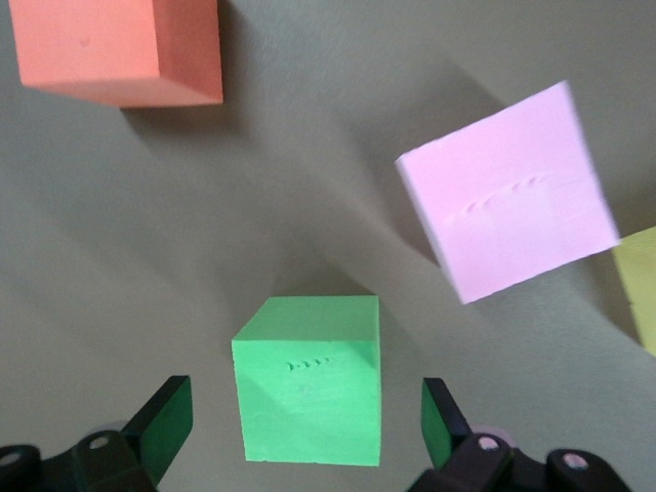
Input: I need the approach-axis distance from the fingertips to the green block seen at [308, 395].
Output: That'd be 0.6 centimeters.
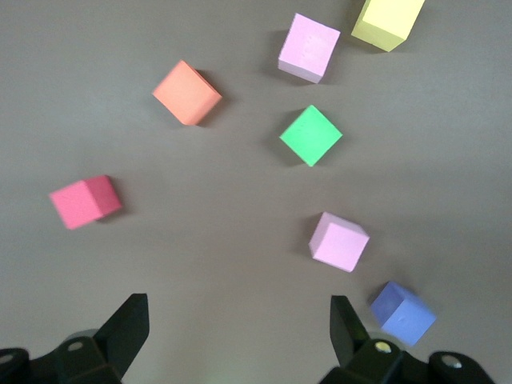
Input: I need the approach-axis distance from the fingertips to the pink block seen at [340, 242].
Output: That'd be 28.8 centimeters.
